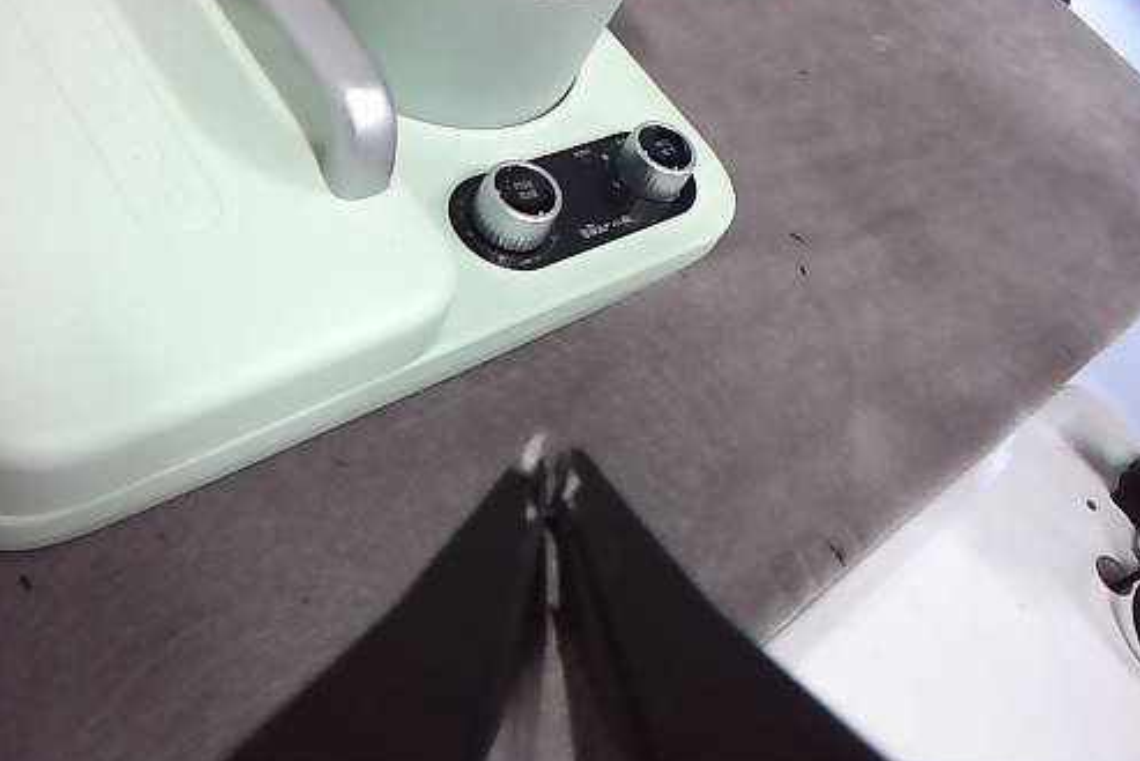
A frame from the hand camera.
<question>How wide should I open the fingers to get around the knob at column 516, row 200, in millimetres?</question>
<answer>32mm</answer>
